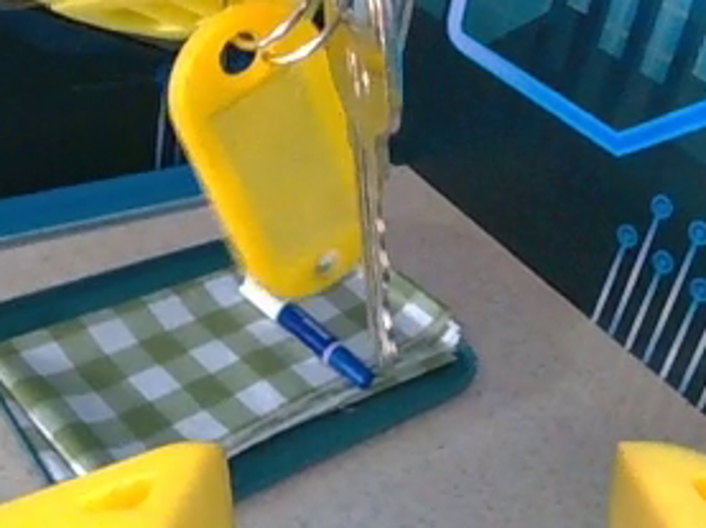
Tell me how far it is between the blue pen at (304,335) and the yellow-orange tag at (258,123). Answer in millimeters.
~601 millimetres
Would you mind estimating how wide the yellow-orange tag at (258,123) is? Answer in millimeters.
That'd be about 22 millimetres.
